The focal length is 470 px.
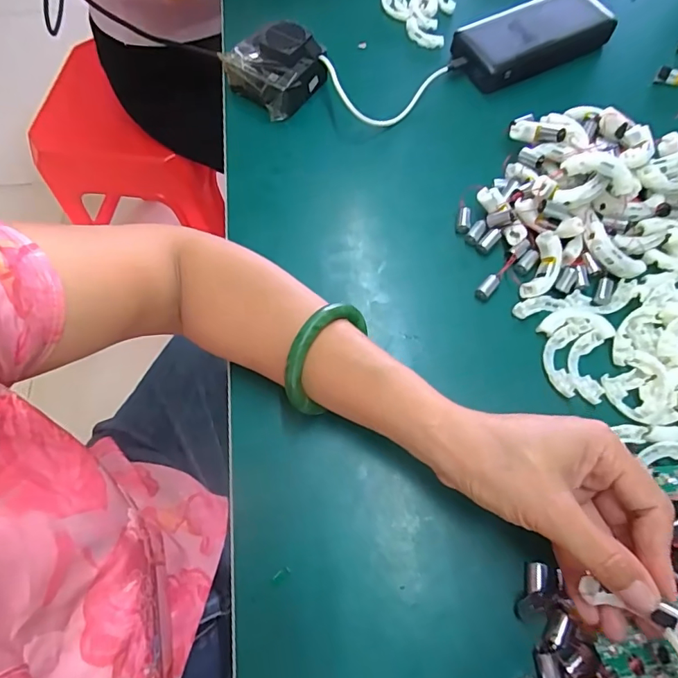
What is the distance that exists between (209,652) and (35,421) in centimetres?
26.0

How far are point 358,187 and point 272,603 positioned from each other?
342mm

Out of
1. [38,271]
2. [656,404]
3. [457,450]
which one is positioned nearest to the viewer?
[38,271]

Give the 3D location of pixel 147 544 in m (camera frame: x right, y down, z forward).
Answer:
(-0.113, 0.121, 0.276)

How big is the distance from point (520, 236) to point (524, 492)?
22.7 centimetres

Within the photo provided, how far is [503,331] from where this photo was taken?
37.6 centimetres

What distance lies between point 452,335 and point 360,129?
0.225 metres

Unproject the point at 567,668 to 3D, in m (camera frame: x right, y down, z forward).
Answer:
(0.134, 0.194, 0.278)

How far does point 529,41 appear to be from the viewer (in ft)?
1.516

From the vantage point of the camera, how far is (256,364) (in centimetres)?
34.0

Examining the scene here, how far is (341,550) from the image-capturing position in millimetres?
314

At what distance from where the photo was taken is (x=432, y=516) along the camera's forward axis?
1.054ft

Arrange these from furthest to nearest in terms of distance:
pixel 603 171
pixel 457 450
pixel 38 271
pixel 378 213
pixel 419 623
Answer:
pixel 378 213 > pixel 603 171 > pixel 419 623 > pixel 457 450 > pixel 38 271

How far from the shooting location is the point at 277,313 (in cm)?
31.5

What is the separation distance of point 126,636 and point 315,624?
0.118 m

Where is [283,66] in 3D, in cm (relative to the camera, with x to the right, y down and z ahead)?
(-5.2, -25.7, 44.2)

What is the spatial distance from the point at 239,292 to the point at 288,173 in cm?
18.3

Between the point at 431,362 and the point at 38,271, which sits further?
the point at 431,362

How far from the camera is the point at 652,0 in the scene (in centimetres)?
53.2

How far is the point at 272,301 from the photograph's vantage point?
0.315 metres

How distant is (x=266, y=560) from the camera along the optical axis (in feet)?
1.022

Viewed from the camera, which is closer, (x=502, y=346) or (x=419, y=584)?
(x=419, y=584)

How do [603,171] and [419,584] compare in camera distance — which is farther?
[603,171]
